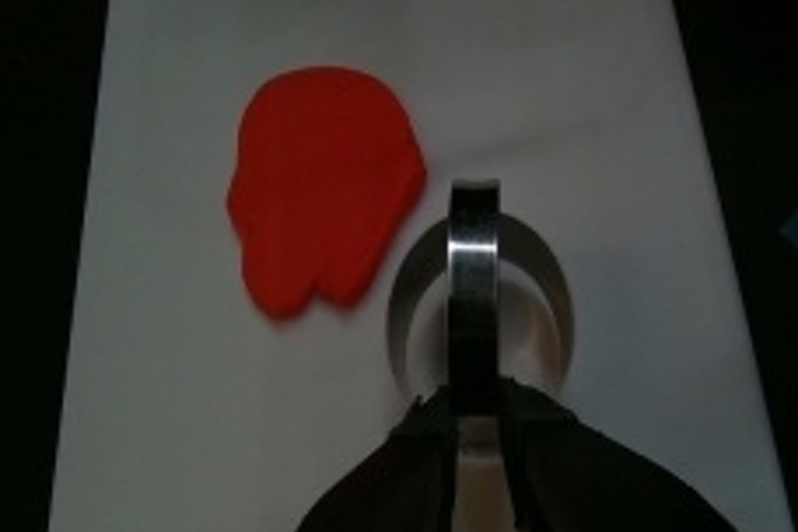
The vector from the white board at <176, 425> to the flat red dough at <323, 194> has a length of 0.092 meters.
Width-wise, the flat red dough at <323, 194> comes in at 0.085 meters.
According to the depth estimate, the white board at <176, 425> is 0.222 meters from the camera.
